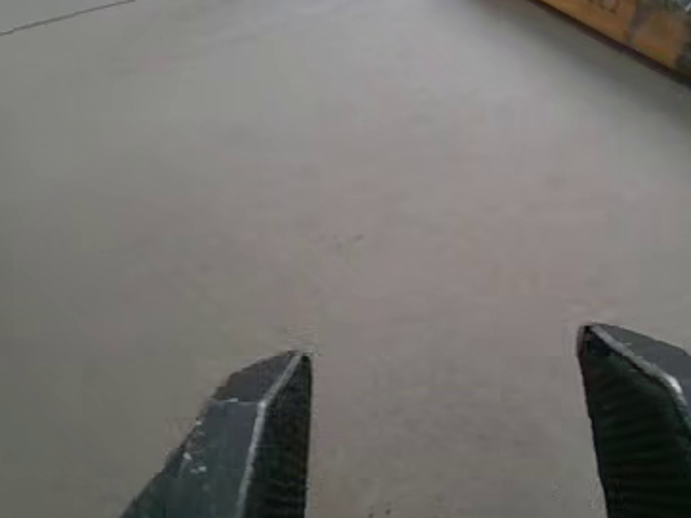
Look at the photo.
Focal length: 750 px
Of the point at (276, 320) and the point at (419, 456), which is a longer way from the camera? Tell me briefly.
=> It's the point at (276, 320).
how far is it the point at (589, 278) to the point at (276, 320)
(in cm) Tell me briefly.
=> ~6.8 centimeters
Calculate the distance from the point at (351, 280) to the point at (419, 456). (in cm) Tell me briefly.
=> About 4.5 centimeters apart.
how far is the point at (530, 197) from the point at (520, 35) in real life
(in cm) Tell me briefly.
=> roughly 7.7 centimeters
Camera distance of the point at (589, 278) (cm)? Tell me briefly.
=> 16.2 centimeters from the camera.
From where this photo was taken, how far away is the point at (520, 35) (cm)? Tell me briefly.
=> Looks like 23.5 centimeters.
Say whether the point at (383, 101) sits closer to the lens than the point at (530, 197) does. Reply YES or NO.
=> NO.
